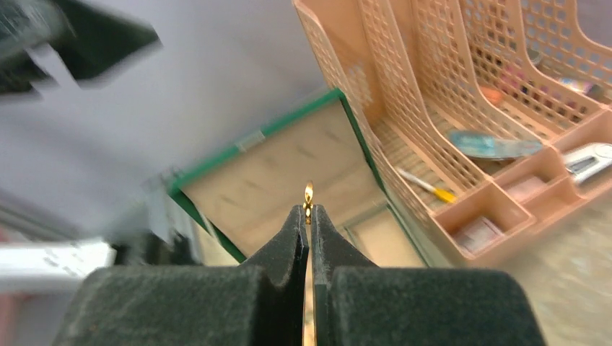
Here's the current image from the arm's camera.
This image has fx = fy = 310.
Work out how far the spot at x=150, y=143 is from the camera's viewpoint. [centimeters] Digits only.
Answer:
65.9
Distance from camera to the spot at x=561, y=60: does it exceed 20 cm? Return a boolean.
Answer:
true
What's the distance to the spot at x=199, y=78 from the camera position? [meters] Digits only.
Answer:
0.613
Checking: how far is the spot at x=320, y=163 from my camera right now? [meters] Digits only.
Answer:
0.399
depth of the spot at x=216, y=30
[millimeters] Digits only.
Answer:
568
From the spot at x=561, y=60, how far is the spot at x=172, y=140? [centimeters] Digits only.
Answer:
70.8
